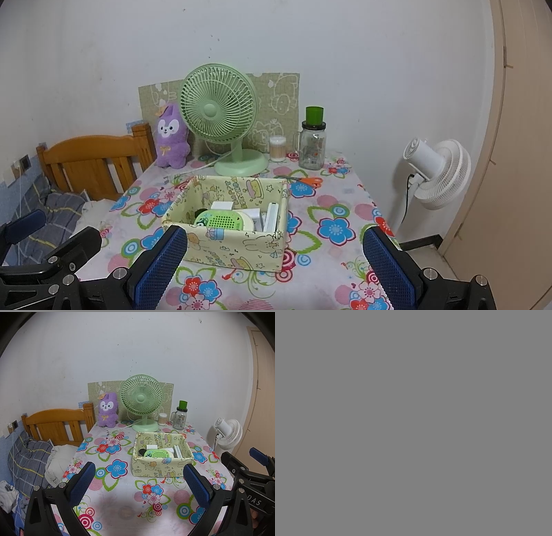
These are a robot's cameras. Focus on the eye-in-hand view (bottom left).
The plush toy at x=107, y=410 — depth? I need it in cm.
61.9 centimetres
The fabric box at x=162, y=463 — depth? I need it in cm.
30.0 centimetres
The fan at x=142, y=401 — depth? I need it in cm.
48.5 centimetres
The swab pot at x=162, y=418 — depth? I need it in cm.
68.7 centimetres
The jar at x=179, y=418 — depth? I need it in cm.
62.3 centimetres
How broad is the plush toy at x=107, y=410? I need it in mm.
124 millimetres
